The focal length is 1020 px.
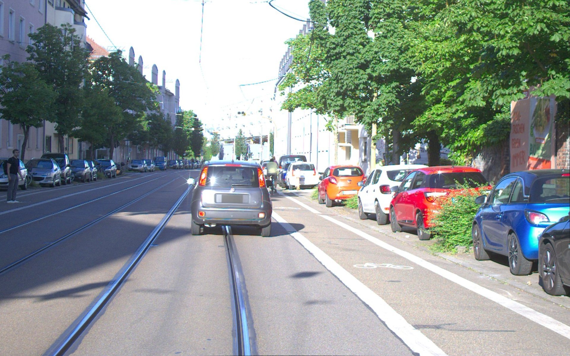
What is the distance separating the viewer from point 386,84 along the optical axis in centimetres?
3269

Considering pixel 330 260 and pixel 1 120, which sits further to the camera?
pixel 1 120

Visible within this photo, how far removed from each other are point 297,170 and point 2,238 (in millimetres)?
36725

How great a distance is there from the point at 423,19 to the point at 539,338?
29935 mm

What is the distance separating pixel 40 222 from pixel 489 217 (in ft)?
36.2

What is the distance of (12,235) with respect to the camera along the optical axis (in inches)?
757

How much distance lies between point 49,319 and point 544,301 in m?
5.79

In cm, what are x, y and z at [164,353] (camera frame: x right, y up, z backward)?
(-93, -140, -801)

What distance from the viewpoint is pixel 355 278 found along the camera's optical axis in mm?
13504

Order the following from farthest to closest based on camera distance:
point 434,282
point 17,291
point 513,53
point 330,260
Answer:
point 513,53
point 330,260
point 434,282
point 17,291

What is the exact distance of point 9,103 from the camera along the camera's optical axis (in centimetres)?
5754

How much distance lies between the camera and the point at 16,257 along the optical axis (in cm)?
1508

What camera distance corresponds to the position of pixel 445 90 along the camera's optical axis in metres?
34.2

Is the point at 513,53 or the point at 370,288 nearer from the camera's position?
the point at 370,288

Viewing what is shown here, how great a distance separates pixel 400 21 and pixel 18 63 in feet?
111

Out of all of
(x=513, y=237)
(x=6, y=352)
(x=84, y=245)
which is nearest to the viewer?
(x=6, y=352)

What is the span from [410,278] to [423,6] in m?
24.4

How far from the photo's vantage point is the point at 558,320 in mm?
10322

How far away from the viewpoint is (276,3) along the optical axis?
2632 centimetres

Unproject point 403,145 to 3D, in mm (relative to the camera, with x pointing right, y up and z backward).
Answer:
(5024, 1211, -42552)

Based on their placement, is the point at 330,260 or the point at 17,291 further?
the point at 330,260

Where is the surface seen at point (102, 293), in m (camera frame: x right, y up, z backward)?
(-2.01, -1.32, -11.33)

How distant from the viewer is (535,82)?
71.7 feet
